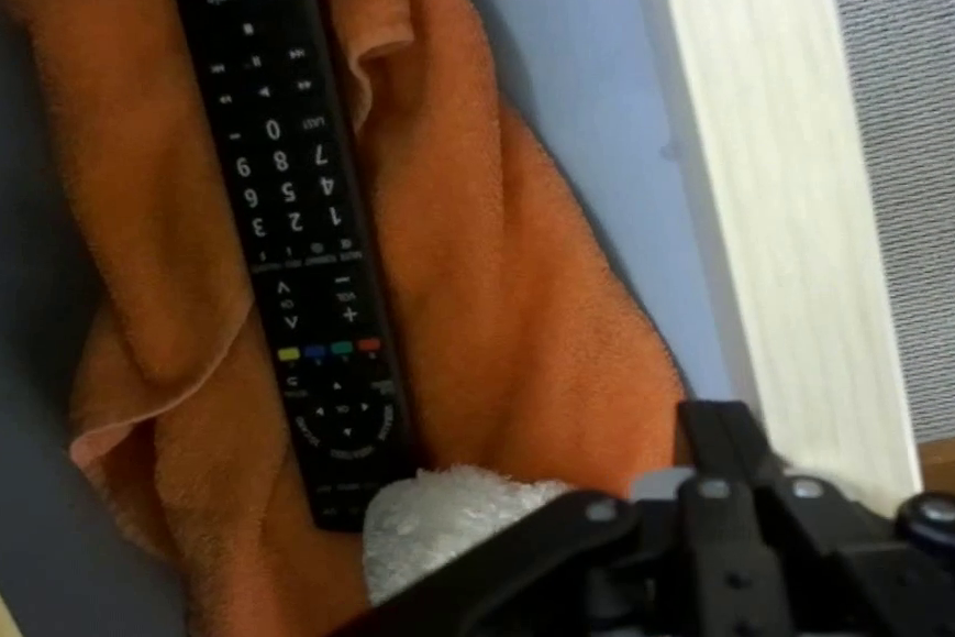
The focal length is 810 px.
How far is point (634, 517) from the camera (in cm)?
12.3
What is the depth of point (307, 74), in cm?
27.2
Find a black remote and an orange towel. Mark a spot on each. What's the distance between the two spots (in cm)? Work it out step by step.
Black remote: at (291, 224), depth ≈ 28.7 cm
Orange towel: at (534, 333), depth ≈ 30.6 cm
Difference across the image ≈ 9.4 cm
Depth difference = 30.6 - 28.7 = 1.9 cm
Total distance = √(difference across the image² + depth difference²) = √(9.4² + 1.9²) = 9.6 cm
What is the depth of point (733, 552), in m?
0.103
